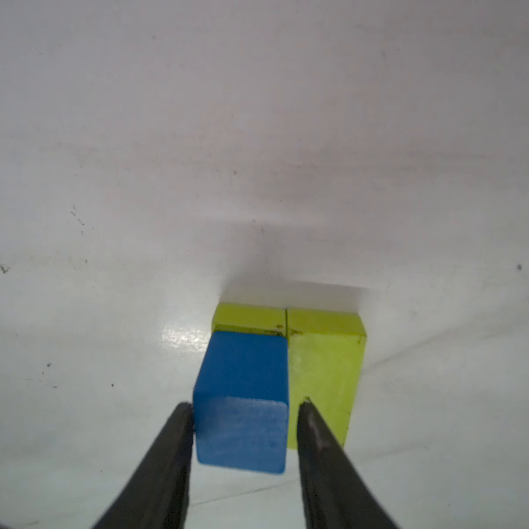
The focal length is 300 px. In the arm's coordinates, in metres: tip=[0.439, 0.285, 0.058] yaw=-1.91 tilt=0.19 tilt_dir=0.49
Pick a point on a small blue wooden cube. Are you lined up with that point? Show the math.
Small blue wooden cube: pixel (240, 401)
Spot straight below the gripper: (240, 420)
Offset right in the picture ≈ 0.000 m
Offset up in the picture ≈ 0.012 m
Picture right, in the arm's axes = (cos(yaw), sin(yaw)) = (cos(-1.91), sin(-1.91)) = (-0.333, -0.943)
Picture up, in the arm's axes = (-sin(yaw), cos(yaw)) = (0.943, -0.333)
Move = offset right * picture right + offset up * picture up = 0.000 * (-0.333, -0.943) + 0.012 * (0.943, -0.333) = (0.011, -0.004) m
Target = tip + move = (0.439, 0.285) + (0.011, -0.004) = (0.450, 0.281) m
Distance to move = sqrt(0.011^2 + (-0.004)^2) = 0.012 m
Lined up (within 0.02 m)? 0.012 < 0.02, so yes
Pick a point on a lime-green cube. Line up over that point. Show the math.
Lime-green cube: pixel (234, 318)
Spot straight below the gripper: (240, 420)
Offset right in the picture ≈ -0.007 m
Offset up in the picture ≈ 0.016 m
Picture right, in the arm's axes = (cos(yaw), sin(yaw)) = (cos(-1.91), sin(-1.91)) = (-0.333, -0.943)
Picture up, in the arm's axes = (-sin(yaw), cos(yaw)) = (0.943, -0.333)
Move = offset right * picture right + offset up * picture up = -0.007 * (-0.333, -0.943) + 0.016 * (0.943, -0.333) = (0.017, 0.001) m
Target = tip + move = (0.439, 0.285) + (0.017, 0.001) = (0.456, 0.286) m
Distance to move = sqrt(0.017^2 + 0.001^2) = 0.017 m
Lined up before the move (within 0.02 m)? 0.017 < 0.02, so yes
